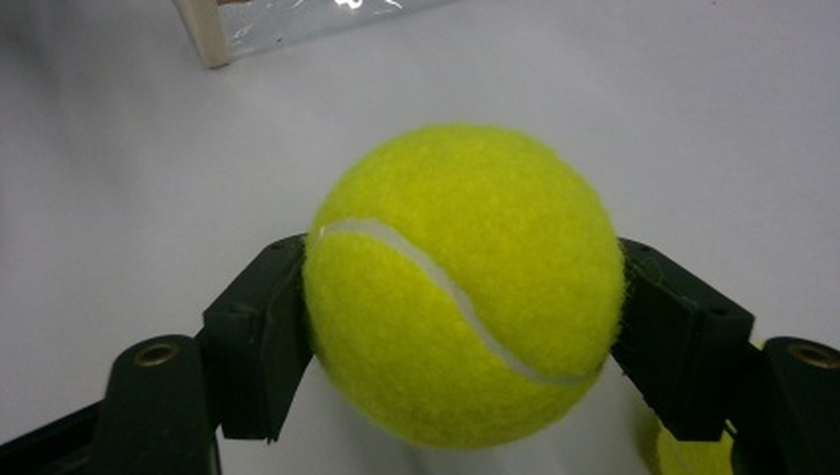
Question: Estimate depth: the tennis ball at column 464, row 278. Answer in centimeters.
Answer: approximately 6.5 centimeters

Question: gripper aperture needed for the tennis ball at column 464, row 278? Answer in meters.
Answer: approximately 0.056 meters

